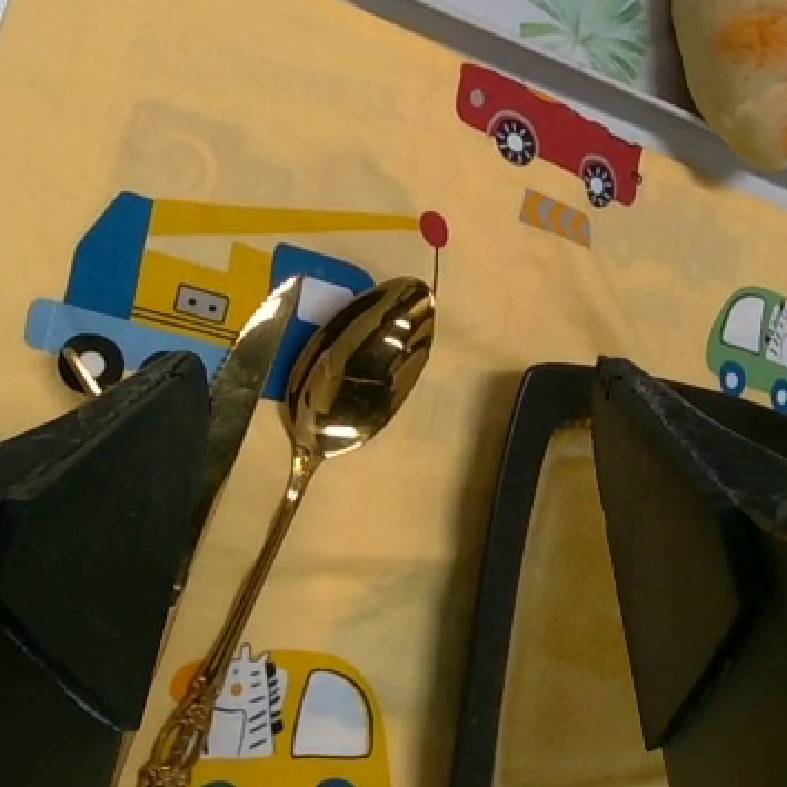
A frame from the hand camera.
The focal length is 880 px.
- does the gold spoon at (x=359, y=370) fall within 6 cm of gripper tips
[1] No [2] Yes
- 1
